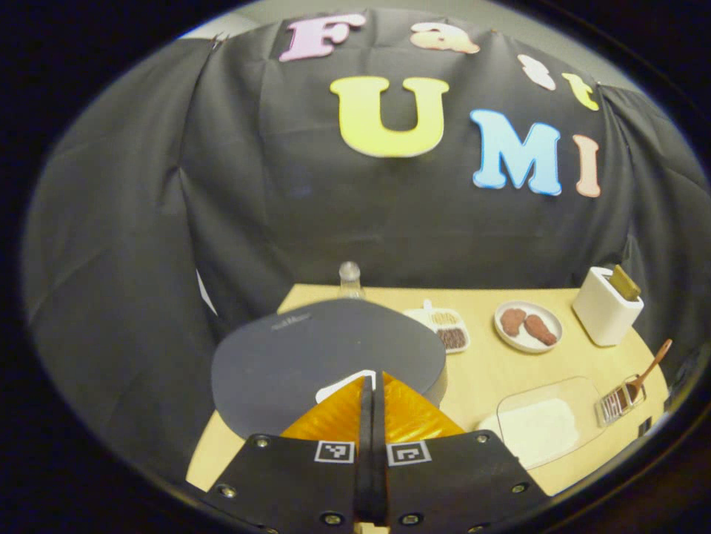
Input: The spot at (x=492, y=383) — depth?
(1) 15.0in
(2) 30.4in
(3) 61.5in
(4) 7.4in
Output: (1)
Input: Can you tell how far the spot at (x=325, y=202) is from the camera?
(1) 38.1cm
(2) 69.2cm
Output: (2)
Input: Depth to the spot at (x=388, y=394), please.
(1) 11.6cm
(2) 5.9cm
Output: (1)
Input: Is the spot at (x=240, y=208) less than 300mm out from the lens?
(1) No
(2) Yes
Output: (1)
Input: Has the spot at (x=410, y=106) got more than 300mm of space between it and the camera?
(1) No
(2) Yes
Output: (2)
